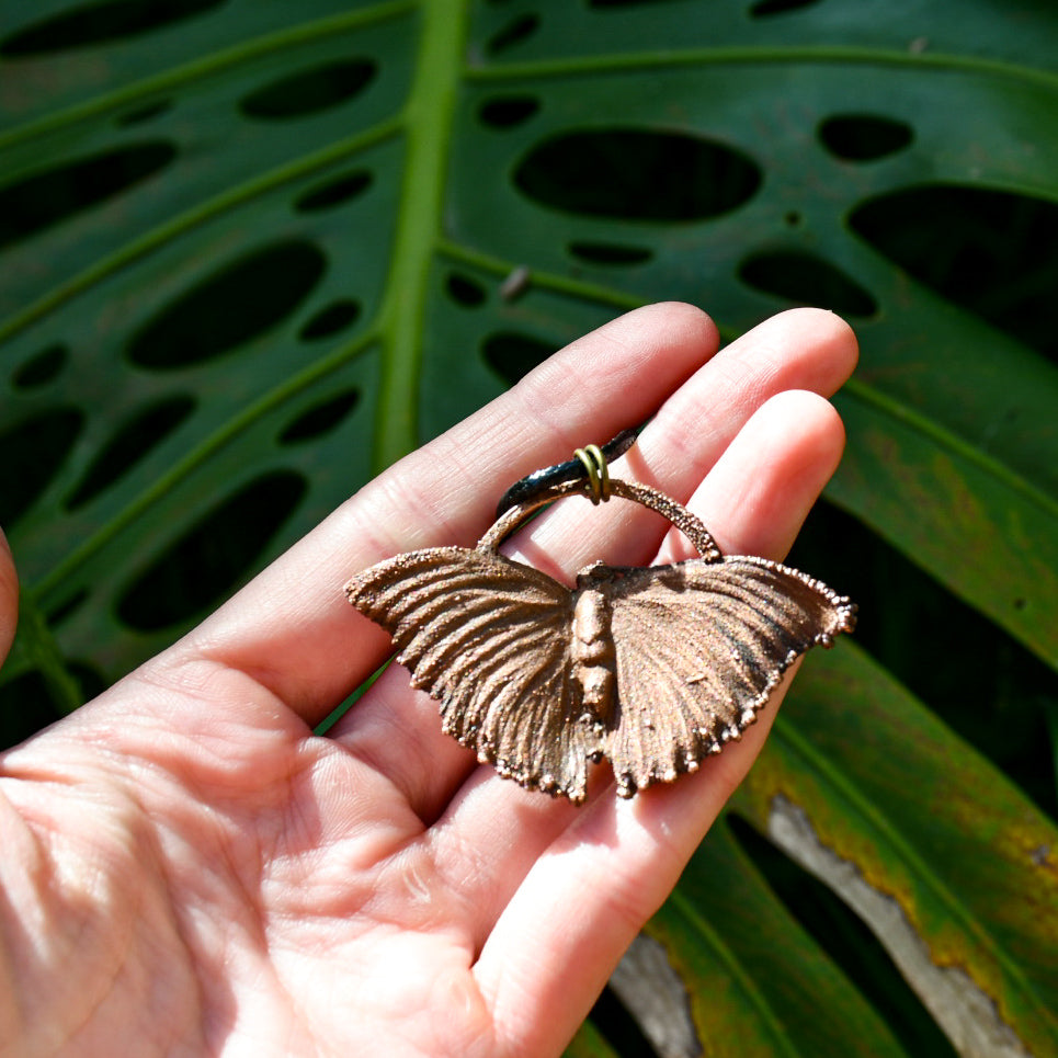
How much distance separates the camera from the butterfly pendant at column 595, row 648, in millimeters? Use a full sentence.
In this image, the depth of the butterfly pendant at column 595, row 648 is roughly 227 millimeters.
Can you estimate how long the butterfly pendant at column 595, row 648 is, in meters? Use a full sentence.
The estimate for the length of the butterfly pendant at column 595, row 648 is 0.065 meters.
